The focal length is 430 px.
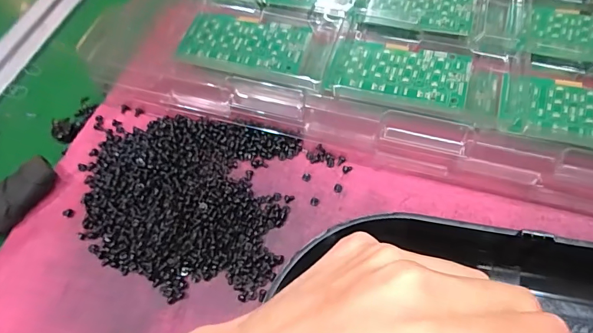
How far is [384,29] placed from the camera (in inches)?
12.06

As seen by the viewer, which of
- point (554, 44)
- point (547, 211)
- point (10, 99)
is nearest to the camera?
point (547, 211)

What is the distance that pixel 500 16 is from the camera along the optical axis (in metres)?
0.293

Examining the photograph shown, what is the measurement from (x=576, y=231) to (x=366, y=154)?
0.440ft

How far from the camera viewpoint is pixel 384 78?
0.940 ft

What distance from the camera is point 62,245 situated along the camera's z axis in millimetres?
277

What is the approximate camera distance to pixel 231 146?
29.3 cm

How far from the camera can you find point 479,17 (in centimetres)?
29.8

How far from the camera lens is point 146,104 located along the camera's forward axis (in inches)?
12.85

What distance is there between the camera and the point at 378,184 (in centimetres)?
27.6

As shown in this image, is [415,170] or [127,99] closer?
[415,170]

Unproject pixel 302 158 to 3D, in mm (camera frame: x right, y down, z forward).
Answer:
(4, -6, 289)

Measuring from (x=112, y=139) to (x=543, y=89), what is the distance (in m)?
0.296

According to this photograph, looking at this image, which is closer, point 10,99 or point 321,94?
point 321,94

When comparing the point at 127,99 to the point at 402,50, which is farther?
the point at 127,99

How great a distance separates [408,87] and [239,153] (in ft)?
0.402

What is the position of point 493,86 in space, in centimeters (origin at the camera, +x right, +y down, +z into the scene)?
(13.4, -5.4, 27.8)

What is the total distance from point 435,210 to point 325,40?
0.143 metres

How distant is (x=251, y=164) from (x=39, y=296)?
14.3cm

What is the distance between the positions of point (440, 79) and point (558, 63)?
0.086 m

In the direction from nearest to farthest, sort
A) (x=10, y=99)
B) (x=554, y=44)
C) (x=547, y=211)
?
(x=547, y=211)
(x=554, y=44)
(x=10, y=99)

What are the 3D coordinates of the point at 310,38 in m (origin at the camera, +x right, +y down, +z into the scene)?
(0.010, -0.094, 0.305)

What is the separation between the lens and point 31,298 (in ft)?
0.872
